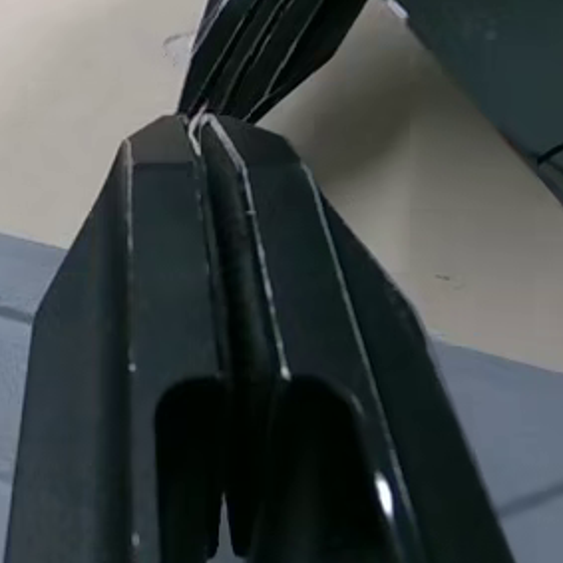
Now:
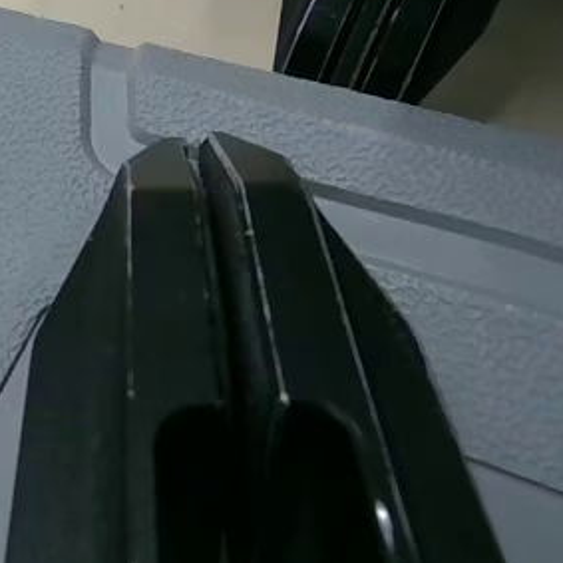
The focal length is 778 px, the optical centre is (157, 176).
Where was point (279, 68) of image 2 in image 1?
hidden
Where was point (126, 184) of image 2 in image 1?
on the gripper
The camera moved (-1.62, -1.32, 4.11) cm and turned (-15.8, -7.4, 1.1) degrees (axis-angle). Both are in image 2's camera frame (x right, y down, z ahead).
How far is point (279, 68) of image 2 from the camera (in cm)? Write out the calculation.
Same point in image 1: hidden, so can't triangulate
Depth ≈ 13.7 cm
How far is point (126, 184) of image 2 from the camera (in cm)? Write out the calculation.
Same point in image 1: it moves with the camera, so can't triangulate
Depth ≈ 8.1 cm
